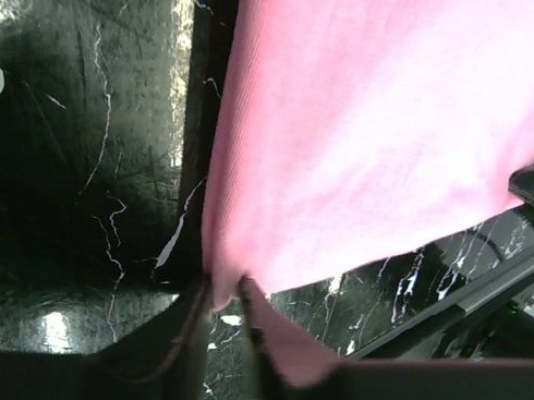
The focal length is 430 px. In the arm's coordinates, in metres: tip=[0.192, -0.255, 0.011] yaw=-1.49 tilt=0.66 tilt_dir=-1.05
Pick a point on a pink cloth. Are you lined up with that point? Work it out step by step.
Pink cloth: at (388, 99)
Going straight down, the gripper lands at: (220, 290)
Error right in the image ~ 0.059 m
Error up in the image ~ 0.060 m
Image right, in the arm's axes = (cos(yaw), sin(yaw)) = (cos(-1.49), sin(-1.49)) = (0.081, -0.997)
Image up, in the arm's axes = (-sin(yaw), cos(yaw)) = (0.997, 0.081)
Move = error right * image right + error up * image up = 0.059 * (0.081, -0.997) + 0.060 * (0.997, 0.081) = (0.065, -0.054) m
New position = tip + move = (0.192, -0.255) + (0.065, -0.054) = (0.257, -0.309) m
Distance to move = sqrt(0.065**2 + (-0.054)**2) = 0.085 m
Lined up (within 0.02 m)? 0.085 >= 0.02, so no
